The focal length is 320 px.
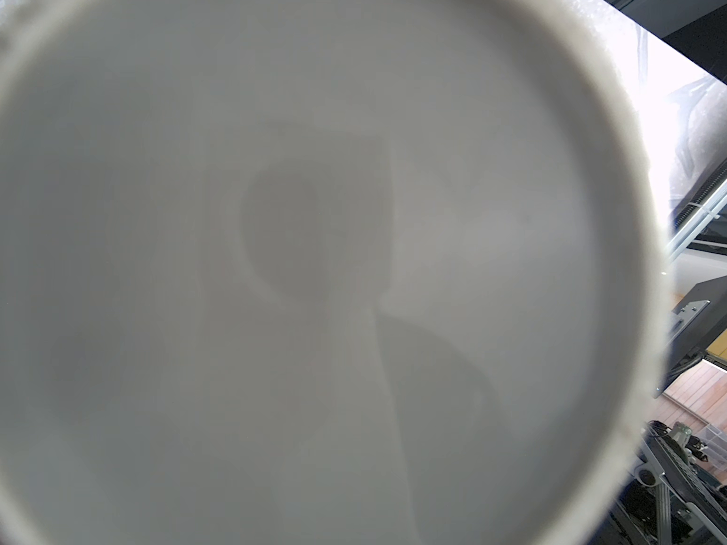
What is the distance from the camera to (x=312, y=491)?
69 mm

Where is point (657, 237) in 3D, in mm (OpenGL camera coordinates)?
(47, 5, -58)

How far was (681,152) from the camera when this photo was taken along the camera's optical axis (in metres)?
0.65

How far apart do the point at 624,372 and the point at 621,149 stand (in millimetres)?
34

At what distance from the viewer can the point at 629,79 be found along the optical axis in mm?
624

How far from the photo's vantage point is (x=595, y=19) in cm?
59.9

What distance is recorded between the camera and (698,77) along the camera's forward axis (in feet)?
2.05

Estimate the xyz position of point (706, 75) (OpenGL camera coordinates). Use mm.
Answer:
(591, 322, -623)

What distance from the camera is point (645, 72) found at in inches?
24.42

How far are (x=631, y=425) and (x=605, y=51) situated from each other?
780 millimetres

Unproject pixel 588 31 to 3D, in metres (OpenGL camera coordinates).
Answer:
(0.391, 0.397, -0.604)

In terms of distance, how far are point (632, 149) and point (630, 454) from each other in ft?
0.16

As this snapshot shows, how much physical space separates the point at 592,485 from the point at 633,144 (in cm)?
5.6

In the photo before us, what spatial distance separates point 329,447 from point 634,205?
0.200 feet

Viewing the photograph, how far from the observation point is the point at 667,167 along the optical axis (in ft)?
2.16

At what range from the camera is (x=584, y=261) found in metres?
0.06

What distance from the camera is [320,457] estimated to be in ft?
0.16
